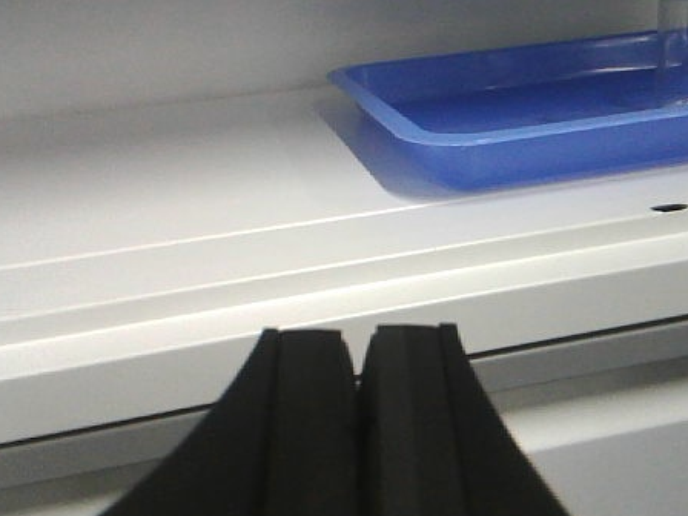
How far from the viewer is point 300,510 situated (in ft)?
0.262

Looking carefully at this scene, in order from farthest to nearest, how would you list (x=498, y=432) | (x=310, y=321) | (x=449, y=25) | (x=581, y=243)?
(x=449, y=25), (x=581, y=243), (x=310, y=321), (x=498, y=432)

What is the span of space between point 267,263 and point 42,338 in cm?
8.7

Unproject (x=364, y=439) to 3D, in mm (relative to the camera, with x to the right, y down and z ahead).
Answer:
(2, 21, 92)

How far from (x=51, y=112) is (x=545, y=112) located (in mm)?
414

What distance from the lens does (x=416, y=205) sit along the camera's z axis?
35.6 cm

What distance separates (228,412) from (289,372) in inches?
0.56

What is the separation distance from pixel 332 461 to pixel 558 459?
0.825ft

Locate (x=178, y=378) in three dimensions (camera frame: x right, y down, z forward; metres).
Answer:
(-0.057, 0.041, 0.269)

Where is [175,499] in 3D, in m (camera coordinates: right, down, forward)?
(-0.016, 0.023, 0.074)

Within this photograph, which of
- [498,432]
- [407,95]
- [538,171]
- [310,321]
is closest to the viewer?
[498,432]

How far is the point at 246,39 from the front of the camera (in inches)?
25.79

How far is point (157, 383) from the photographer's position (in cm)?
26.9

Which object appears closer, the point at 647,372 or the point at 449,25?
the point at 647,372

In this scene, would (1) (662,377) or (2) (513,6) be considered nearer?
(1) (662,377)

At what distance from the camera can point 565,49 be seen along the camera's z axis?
1.927ft

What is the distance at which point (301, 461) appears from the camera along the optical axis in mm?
87

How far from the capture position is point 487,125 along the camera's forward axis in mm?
487

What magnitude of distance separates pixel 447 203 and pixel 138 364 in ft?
0.526

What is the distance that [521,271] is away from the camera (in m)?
0.295

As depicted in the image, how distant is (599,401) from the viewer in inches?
12.57

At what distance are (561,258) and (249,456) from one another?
0.794 feet

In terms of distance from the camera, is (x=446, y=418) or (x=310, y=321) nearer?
(x=446, y=418)
